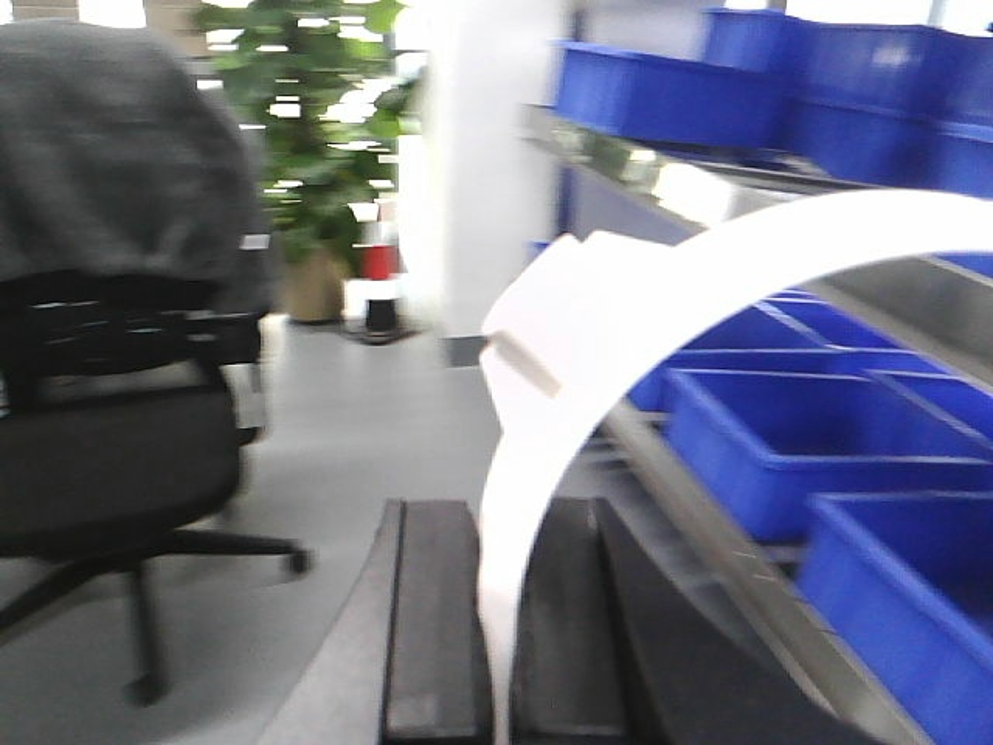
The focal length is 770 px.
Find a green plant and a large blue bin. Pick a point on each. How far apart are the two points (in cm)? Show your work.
Green plant: at (298, 55), depth ≈ 243.0 cm
Large blue bin: at (897, 567), depth ≈ 98.9 cm
Gap across the image ≈ 164.4 cm
Depth gap = 243.0 − 98.9 = 144.1 cm
Total distance = √(gap across the image² + depth gap²) = √(164.4² + 144.1²) = 218.6 cm
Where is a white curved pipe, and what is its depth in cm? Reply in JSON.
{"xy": [605, 306], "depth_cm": 10.0}
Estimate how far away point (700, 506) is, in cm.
134.8
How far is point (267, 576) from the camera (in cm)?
175.0
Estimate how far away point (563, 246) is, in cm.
13.7
